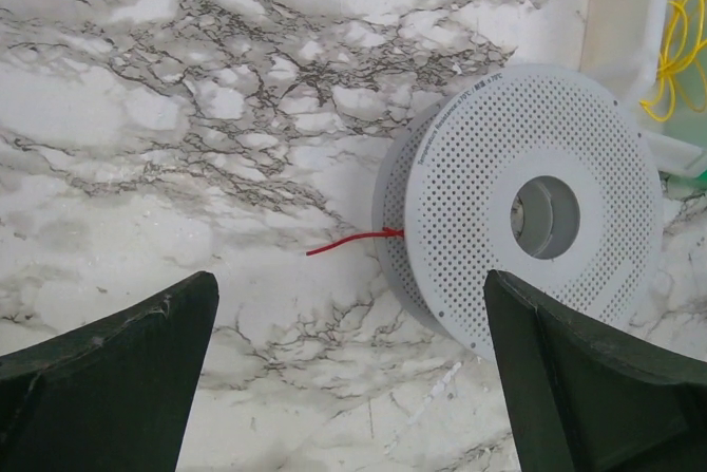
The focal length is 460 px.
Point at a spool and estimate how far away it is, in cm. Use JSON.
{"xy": [461, 175], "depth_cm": 27.7}
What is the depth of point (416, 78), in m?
0.338
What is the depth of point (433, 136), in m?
0.271
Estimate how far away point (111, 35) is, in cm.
27.8
